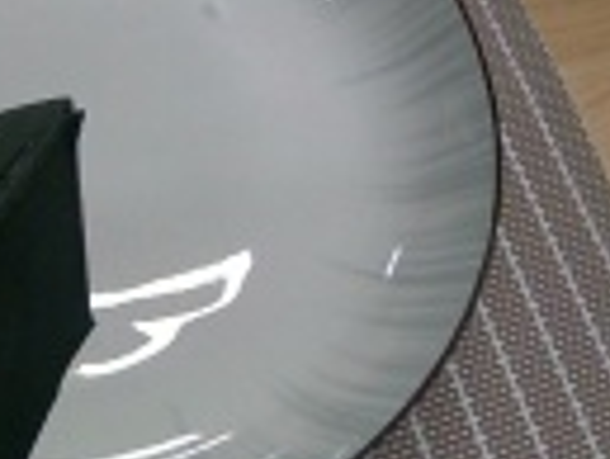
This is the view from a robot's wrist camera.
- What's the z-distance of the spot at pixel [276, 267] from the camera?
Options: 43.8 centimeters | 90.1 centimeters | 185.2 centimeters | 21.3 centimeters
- 21.3 centimeters
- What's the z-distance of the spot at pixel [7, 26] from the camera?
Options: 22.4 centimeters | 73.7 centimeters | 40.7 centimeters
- 22.4 centimeters
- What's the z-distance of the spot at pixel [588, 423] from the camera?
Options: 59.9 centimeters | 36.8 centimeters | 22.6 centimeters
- 22.6 centimeters
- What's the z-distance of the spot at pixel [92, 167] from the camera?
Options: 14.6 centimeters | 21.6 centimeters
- 21.6 centimeters
